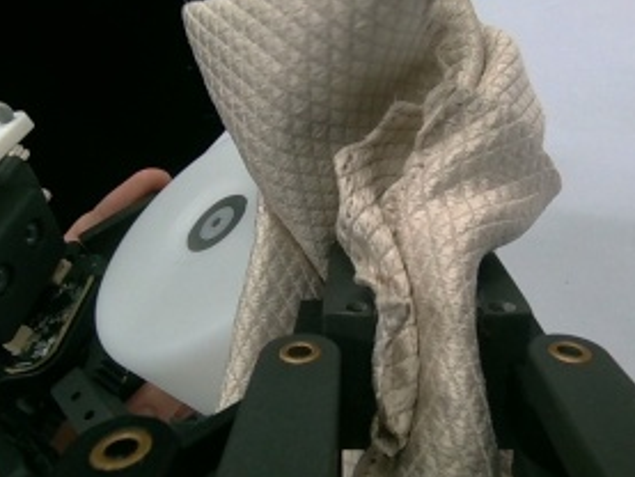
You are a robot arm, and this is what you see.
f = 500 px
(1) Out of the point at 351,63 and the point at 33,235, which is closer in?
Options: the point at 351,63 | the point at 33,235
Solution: the point at 351,63
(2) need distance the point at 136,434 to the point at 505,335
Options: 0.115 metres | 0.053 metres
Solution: 0.053 metres
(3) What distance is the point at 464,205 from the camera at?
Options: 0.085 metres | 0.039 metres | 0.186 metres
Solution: 0.085 metres
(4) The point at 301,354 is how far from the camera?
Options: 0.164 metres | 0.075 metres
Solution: 0.075 metres
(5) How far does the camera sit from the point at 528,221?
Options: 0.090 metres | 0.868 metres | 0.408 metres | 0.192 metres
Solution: 0.090 metres
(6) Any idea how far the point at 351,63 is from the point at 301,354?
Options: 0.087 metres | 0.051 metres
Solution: 0.051 metres
